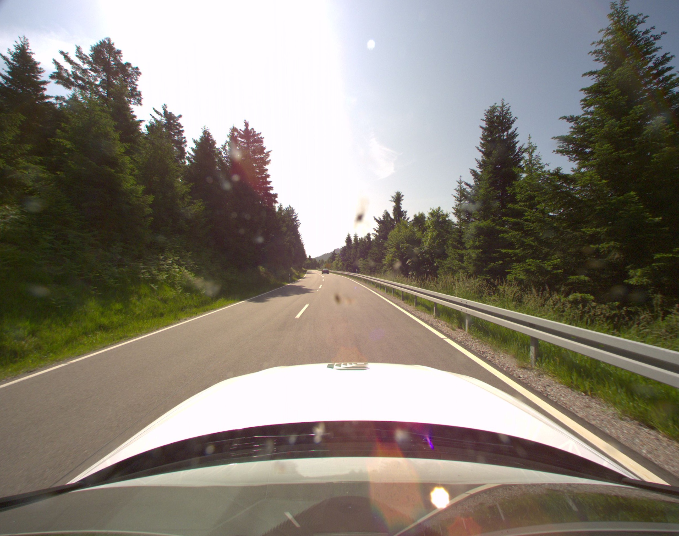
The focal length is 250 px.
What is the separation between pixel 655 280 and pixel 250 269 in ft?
87.8

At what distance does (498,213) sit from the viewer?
59.3 ft

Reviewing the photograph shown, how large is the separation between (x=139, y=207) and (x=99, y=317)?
726 cm

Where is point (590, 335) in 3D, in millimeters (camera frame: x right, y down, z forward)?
(2821, 782, 2911)

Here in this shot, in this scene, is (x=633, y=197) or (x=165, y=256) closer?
(x=633, y=197)

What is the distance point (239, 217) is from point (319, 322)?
1983 cm

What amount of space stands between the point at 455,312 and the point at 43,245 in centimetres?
1353

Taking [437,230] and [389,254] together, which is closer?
[437,230]

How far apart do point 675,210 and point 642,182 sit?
149 cm

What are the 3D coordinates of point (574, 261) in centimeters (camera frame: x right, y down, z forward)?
(1087, -24, 1199)

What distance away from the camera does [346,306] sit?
997 cm

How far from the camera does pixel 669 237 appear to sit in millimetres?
9485

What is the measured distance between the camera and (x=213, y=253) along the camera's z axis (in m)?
21.0

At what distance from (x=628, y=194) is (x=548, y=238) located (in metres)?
4.58

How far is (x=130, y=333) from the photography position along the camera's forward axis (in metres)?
6.98

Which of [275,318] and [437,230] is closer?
[275,318]

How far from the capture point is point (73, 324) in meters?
7.07

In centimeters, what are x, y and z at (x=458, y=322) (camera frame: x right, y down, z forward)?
(290, 141, 647)

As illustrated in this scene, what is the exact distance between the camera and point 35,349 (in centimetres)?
580

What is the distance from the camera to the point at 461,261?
60.6ft

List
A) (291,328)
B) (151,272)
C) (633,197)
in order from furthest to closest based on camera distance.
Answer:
(151,272)
(633,197)
(291,328)

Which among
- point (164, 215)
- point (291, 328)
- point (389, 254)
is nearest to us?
point (291, 328)

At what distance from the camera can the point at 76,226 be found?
9.83m
